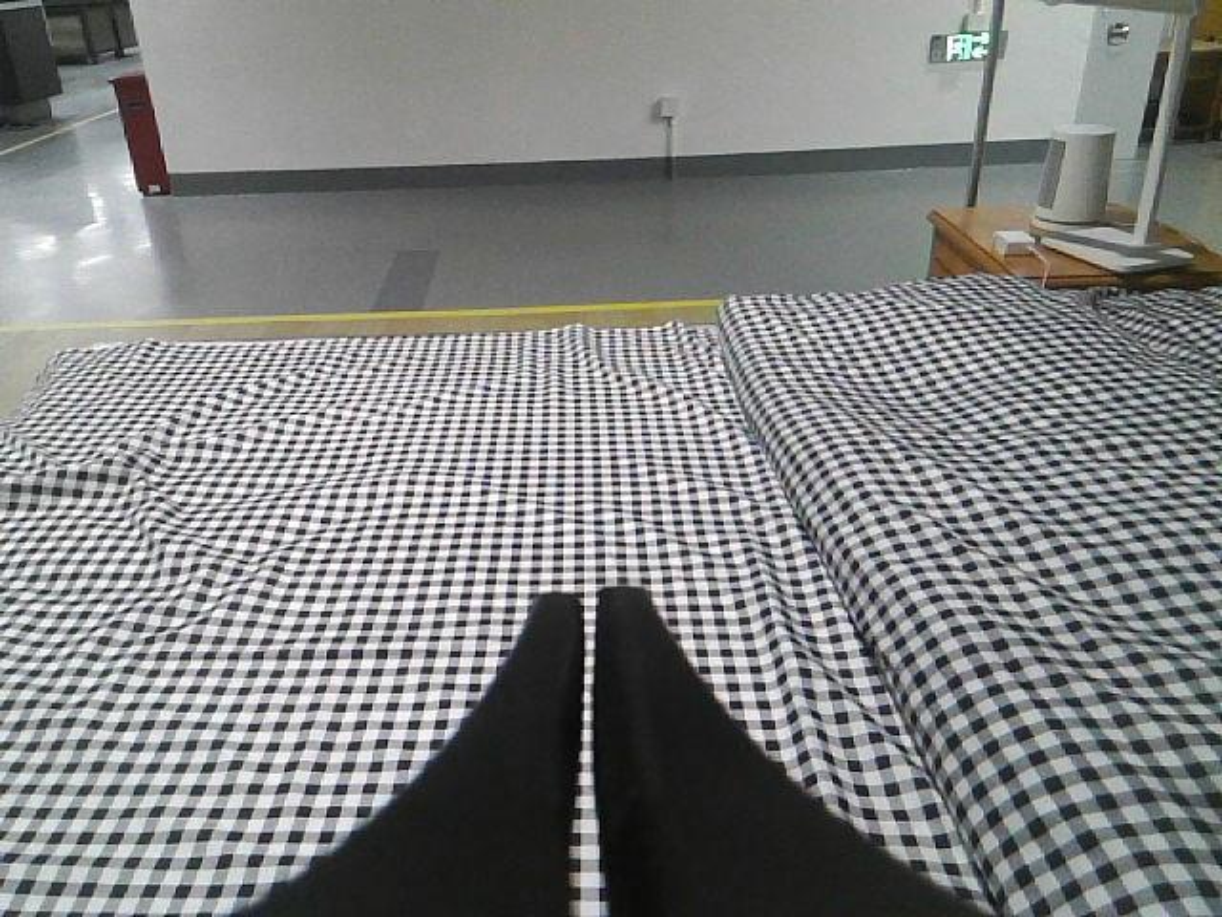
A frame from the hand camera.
Input: What's the end-to-end length of the white cylinder located at <1075, 167>, in meters? A rough figure will do. Number only.
Output: 0.2
Input: What's the z-distance of the white cylinder located at <1075, 167> from the camera, in meters? A rough figure will do. Number only.
Output: 1.8
